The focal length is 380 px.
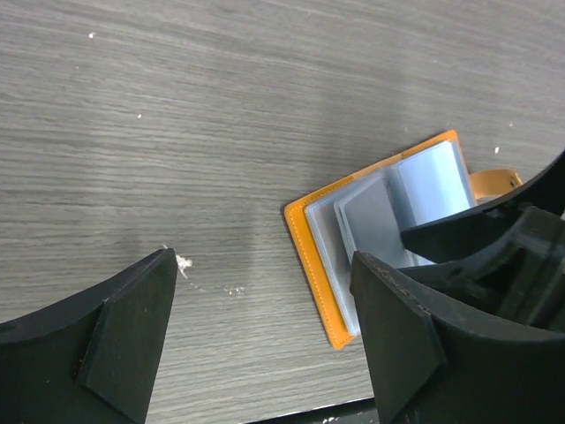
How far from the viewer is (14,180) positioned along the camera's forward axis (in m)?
0.177

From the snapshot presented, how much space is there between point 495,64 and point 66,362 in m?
0.371

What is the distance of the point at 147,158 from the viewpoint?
20.3 cm

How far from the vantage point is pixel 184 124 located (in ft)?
0.695

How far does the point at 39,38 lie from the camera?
0.180 meters

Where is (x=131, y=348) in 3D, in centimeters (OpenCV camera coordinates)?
(-4.1, 3.6, 10.0)

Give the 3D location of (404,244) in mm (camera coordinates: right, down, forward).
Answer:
(84, 22, 265)

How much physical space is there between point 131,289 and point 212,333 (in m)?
0.130

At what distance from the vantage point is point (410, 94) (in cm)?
28.5

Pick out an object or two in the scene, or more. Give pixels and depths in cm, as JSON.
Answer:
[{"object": "holder", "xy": [311, 256], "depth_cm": 24.1}]

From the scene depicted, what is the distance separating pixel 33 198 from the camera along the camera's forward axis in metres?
0.180

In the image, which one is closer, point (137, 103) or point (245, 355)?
point (137, 103)

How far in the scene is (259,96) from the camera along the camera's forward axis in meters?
0.232

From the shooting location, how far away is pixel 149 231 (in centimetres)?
20.4

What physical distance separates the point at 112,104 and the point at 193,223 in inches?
2.98

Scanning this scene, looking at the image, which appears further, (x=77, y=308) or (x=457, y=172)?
(x=457, y=172)

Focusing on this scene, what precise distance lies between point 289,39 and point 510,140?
0.221 meters

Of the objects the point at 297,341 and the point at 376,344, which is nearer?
the point at 376,344
